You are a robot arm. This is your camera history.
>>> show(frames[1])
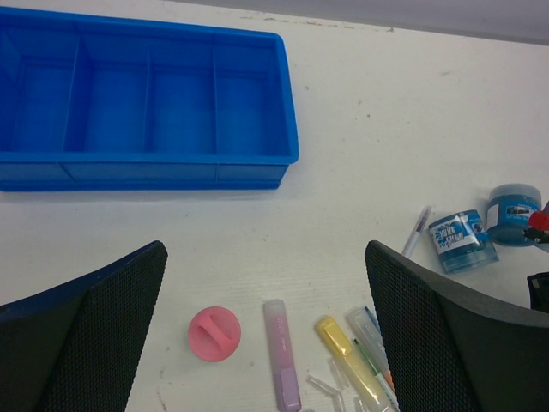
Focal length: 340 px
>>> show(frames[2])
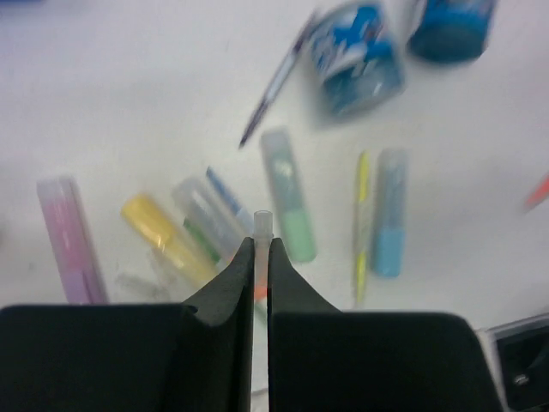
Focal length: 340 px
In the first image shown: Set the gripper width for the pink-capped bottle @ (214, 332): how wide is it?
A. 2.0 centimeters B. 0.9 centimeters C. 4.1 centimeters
C. 4.1 centimeters
